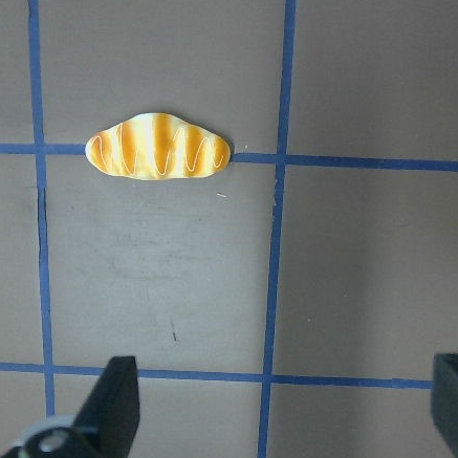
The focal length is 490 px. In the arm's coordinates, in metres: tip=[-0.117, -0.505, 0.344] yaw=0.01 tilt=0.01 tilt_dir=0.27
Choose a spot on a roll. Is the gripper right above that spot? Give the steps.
Roll: pixel (156, 147)
Where the gripper would land: (264, 214)
Offset right in the picture ~ -0.100 m
Offset up in the picture ~ 0.069 m
Picture right, in the arm's axes = (cos(yaw), sin(yaw)) = (cos(0.01), sin(0.01)) = (1.000, 0.010)
Picture up, in the arm's axes = (-sin(yaw), cos(yaw)) = (-0.010, 1.000)
Move = offset right * picture right + offset up * picture up = -0.100 * (1.000, 0.010) + 0.069 * (-0.010, 1.000) = (-0.101, 0.068) m
Target = tip + move = (-0.117, -0.505) + (-0.101, 0.068) = (-0.218, -0.437) m
Distance to move = sqrt((-0.101)**2 + 0.068**2) = 0.122 m
Lined up (within 0.02 m)? 0.122 >= 0.02, so no
